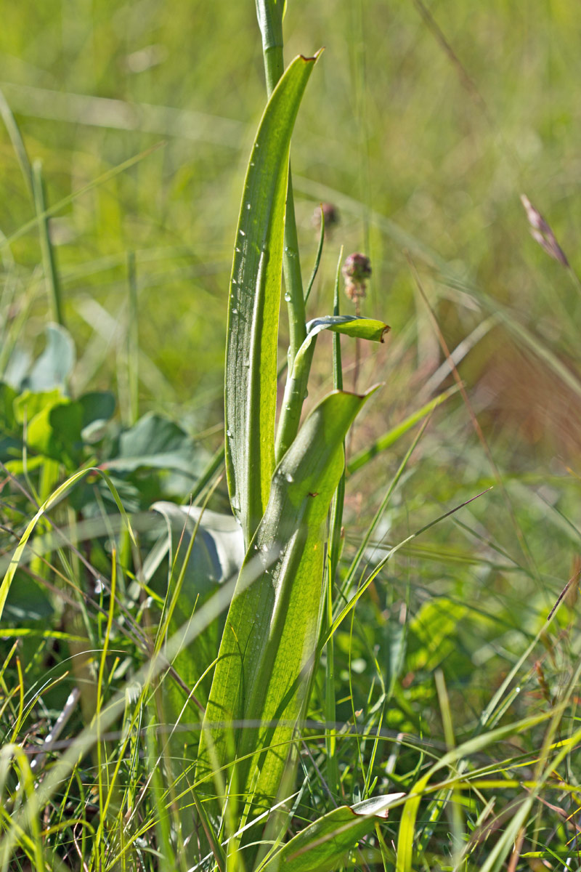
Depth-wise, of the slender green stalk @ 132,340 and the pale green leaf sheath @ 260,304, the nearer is the pale green leaf sheath.
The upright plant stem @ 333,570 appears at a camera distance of 26.9 cm.
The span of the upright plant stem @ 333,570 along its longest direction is 15.5 cm.
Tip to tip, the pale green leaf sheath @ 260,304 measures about 13.2 cm.
